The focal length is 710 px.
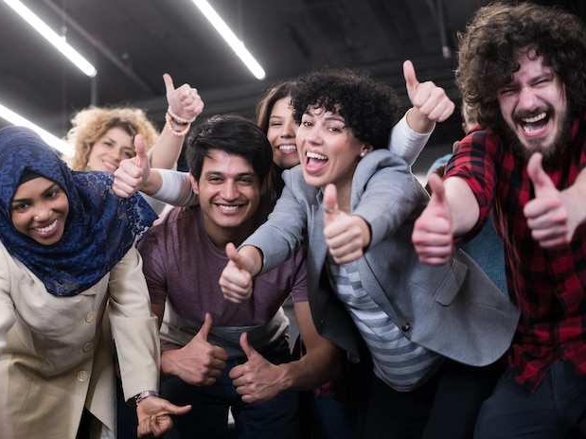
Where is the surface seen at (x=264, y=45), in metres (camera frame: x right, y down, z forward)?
(-0.35, -2.13, 8.73)

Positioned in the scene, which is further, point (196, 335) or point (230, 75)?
point (230, 75)

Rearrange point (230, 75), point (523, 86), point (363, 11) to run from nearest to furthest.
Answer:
point (523, 86) < point (363, 11) < point (230, 75)

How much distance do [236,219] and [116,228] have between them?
1.33ft

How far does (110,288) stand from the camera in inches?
92.6

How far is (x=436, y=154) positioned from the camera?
951cm

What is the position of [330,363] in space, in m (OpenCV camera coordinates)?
(0.13, 0.50, 2.44)

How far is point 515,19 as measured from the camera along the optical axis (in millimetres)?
1968

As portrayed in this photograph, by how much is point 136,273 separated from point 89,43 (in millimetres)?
6885

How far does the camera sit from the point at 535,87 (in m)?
1.88

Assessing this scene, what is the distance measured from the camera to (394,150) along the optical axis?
2.19 meters

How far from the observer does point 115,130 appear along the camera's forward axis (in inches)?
137

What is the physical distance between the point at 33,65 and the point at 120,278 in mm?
7359

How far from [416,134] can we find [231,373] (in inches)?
37.9

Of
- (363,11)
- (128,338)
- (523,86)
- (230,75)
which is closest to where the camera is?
(523,86)

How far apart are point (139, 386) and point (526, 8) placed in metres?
1.62

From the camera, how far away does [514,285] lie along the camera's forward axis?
205 cm

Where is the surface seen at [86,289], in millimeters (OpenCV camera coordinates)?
(-651, 223, 2242)

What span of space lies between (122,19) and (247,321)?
6382mm

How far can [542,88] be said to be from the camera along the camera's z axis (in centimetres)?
187

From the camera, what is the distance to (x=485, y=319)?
205 centimetres

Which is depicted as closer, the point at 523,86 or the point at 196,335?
the point at 523,86

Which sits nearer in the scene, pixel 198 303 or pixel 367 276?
pixel 367 276
